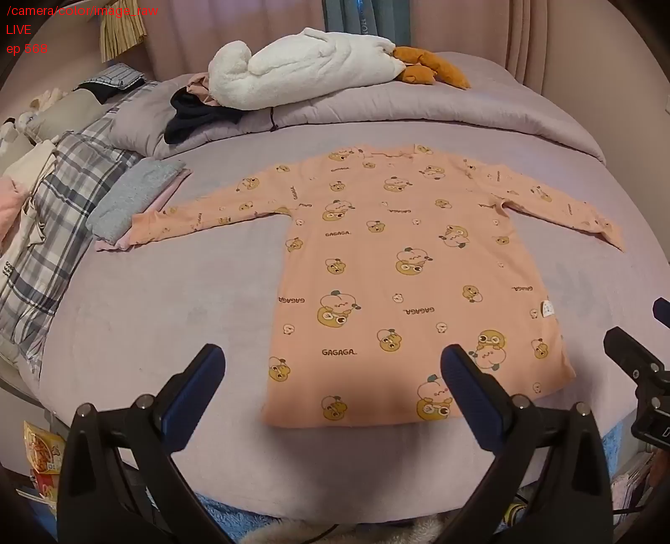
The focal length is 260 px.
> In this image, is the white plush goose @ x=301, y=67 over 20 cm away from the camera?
yes
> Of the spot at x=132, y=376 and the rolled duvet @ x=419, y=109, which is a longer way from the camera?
rolled duvet @ x=419, y=109
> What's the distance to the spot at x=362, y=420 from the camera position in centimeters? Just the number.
20.5
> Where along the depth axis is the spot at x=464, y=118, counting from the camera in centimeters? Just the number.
42.2
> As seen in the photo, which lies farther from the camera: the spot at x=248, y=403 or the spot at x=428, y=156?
spot at x=428, y=156
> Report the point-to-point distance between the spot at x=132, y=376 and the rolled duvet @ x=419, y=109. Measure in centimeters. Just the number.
68.4
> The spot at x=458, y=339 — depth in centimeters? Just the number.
23.3
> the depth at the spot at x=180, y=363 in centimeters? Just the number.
25.2
